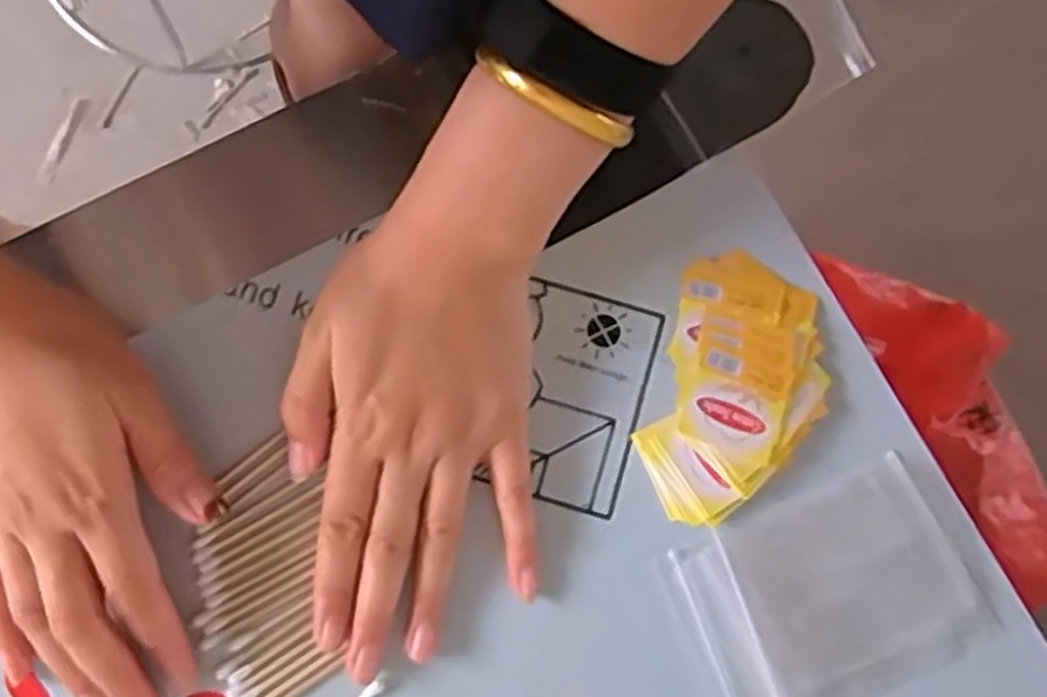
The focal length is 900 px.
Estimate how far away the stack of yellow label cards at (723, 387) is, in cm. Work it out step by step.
Opposite edges: (767, 265), (688, 524)
Real size: about 11.2 cm
Apparent size = sqrt((767 - 688)^2 + (524 - 265)^2) = 271 px
Distance from the camera = focal length * real size / apparent size = 900 * 11.2 / 271 = 37.2 cm
